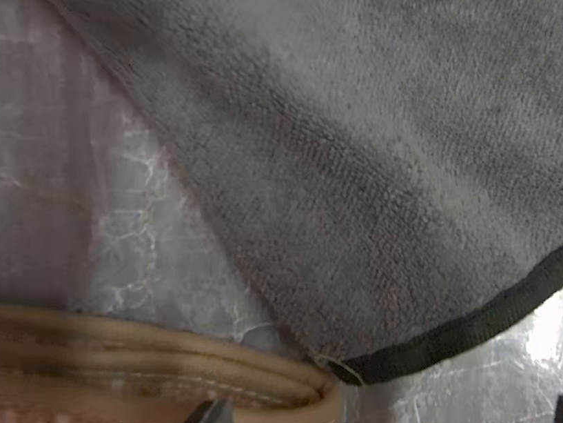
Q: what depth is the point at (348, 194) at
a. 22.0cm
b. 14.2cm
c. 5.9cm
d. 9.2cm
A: b. 14.2cm
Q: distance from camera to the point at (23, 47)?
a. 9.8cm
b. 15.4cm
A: b. 15.4cm
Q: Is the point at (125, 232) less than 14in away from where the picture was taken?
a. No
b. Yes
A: b. Yes
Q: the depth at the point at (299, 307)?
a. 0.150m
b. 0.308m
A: a. 0.150m
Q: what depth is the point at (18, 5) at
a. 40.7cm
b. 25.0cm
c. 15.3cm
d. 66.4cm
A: c. 15.3cm
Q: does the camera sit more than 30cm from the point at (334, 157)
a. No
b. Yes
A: a. No
